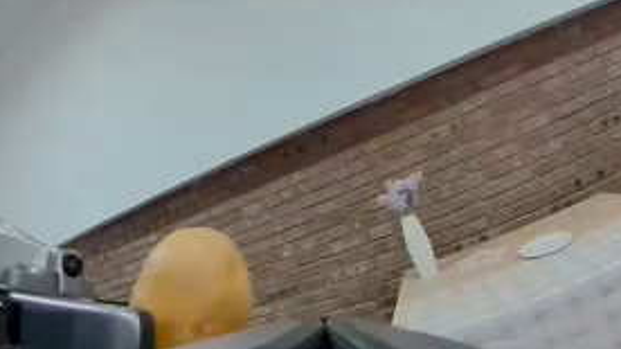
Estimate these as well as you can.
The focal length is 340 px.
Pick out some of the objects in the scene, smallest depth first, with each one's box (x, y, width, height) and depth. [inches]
- yellow round object: [130, 227, 122, 122]; 6.0 in
- white plate: [518, 232, 56, 27]; 32.7 in
- white flower vase: [400, 214, 39, 65]; 42.0 in

